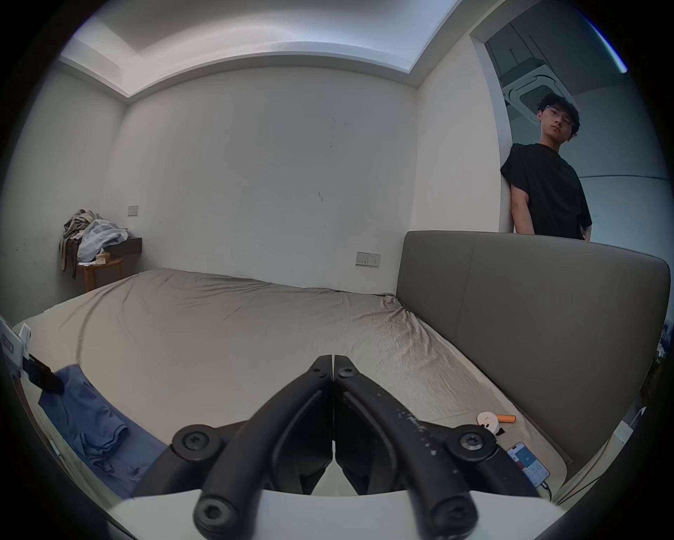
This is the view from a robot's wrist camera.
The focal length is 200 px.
<question>As seen in the photo, which lies farther from the camera: the point at (x=191, y=387) or the point at (x=251, y=260)?</question>
<answer>point at (x=251, y=260)</answer>
<question>As seen in the photo, which lies farther from the camera: the point at (x=352, y=444) or the point at (x=172, y=194)?</question>
<answer>point at (x=172, y=194)</answer>
<question>As seen in the photo, which lies farther from the camera: the point at (x=487, y=270) or the point at (x=312, y=301)?</question>
<answer>point at (x=312, y=301)</answer>
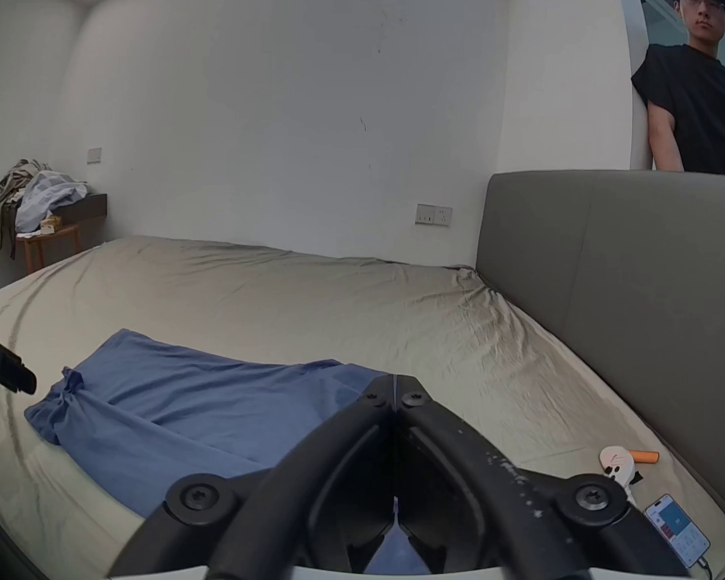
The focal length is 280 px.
<question>As seen in the photo, which lies farther from the camera: the point at (x=199, y=366) or the point at (x=357, y=143)?</question>
<answer>point at (x=357, y=143)</answer>
<question>As seen in the photo, which lies farther from the camera: the point at (x=242, y=135) or the point at (x=234, y=457)?</question>
<answer>point at (x=242, y=135)</answer>
<question>As seen in the photo, which lies farther from the camera: the point at (x=324, y=323) or the point at (x=413, y=186)?</question>
<answer>point at (x=413, y=186)</answer>
